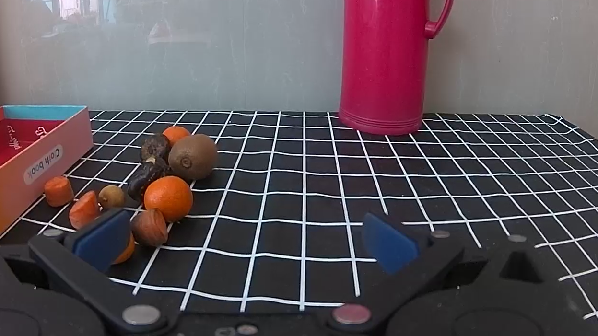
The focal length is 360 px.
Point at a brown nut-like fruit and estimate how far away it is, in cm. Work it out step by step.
Pixel: (150, 227)
Opposite edges: (142, 210), (156, 247)
Apparent size = sqrt((156 - 142)^2 + (247 - 210)^2) = 40 px
True size: about 3.1 cm
Distance = focal length * true size / apparent size = 360 * 3.1 / 40 = 27.9 cm
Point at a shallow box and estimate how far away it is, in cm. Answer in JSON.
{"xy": [36, 171], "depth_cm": 32.4}
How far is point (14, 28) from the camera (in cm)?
61.6
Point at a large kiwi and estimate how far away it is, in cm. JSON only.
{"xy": [192, 157], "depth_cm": 35.2}
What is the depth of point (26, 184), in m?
0.306
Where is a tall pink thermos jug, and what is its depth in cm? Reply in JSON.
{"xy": [389, 8], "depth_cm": 43.0}
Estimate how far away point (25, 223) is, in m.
0.286
